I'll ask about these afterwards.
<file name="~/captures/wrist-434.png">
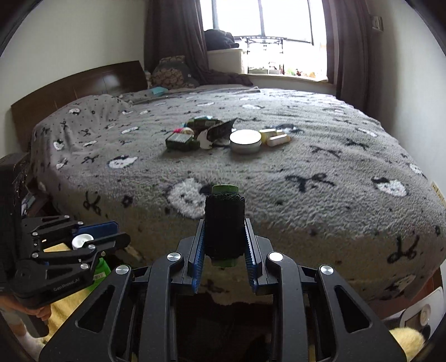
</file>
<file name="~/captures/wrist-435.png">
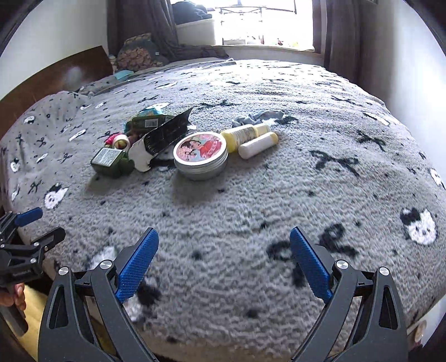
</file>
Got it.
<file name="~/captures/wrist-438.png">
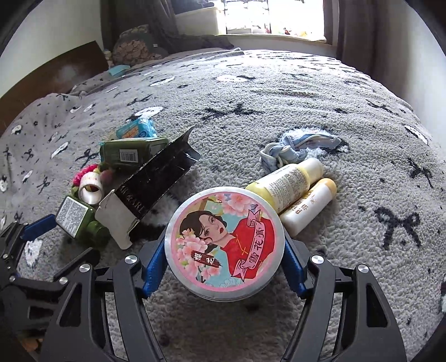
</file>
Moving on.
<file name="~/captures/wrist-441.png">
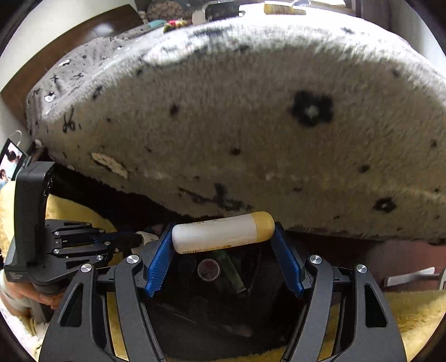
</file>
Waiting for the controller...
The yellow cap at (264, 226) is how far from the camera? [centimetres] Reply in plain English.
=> Maybe 10.3 cm.
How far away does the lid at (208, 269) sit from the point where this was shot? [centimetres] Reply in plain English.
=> Its depth is about 44.5 cm.
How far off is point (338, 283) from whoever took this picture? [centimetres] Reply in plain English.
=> Roughly 5.7 cm.
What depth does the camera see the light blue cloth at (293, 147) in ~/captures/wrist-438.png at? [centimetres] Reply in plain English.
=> The light blue cloth at (293, 147) in ~/captures/wrist-438.png sits about 16.4 cm away.
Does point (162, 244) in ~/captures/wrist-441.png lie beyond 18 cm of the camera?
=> No
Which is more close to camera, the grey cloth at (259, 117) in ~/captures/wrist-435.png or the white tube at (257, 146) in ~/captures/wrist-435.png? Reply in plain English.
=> The white tube sits closer.
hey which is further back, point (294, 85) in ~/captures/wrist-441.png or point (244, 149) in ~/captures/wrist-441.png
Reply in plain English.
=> That would be point (244, 149) in ~/captures/wrist-441.png.
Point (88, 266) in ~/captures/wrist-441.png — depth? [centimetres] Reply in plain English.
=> Roughly 6.1 cm.
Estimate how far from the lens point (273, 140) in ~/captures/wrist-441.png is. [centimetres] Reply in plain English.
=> The depth is 11.3 cm.
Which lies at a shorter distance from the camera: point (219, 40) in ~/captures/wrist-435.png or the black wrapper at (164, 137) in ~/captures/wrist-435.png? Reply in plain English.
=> The black wrapper at (164, 137) in ~/captures/wrist-435.png sits closer.
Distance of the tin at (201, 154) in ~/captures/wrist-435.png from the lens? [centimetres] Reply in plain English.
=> Around 19.9 cm.
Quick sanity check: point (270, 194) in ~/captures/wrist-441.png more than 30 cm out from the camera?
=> No
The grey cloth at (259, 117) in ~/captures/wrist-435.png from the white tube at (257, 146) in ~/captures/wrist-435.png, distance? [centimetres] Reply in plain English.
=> Best guess: 8.1 cm.
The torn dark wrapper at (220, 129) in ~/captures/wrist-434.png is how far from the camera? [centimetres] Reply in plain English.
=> Its depth is about 41.1 cm.
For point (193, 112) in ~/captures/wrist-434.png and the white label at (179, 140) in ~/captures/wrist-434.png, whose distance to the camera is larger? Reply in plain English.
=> Point (193, 112) in ~/captures/wrist-434.png is farther.
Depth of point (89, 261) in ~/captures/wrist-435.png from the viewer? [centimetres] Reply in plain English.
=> Somewhere near 13.4 cm.
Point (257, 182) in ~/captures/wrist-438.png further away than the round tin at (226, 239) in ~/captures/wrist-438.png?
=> Yes
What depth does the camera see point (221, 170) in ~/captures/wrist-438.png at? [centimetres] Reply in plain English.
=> 17.4 cm.
